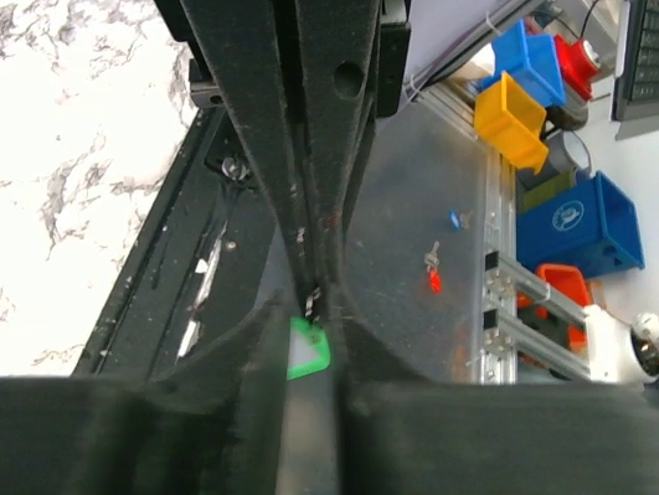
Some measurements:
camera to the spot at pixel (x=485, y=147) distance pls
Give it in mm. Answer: 970
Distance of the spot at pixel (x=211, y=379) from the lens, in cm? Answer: 8.0
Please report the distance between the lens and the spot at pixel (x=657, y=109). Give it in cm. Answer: 64.3
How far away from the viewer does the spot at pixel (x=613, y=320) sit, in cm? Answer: 89.2
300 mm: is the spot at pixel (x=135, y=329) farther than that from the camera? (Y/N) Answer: Y
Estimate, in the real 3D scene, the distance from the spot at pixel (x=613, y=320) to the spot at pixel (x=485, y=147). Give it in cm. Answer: 40.5
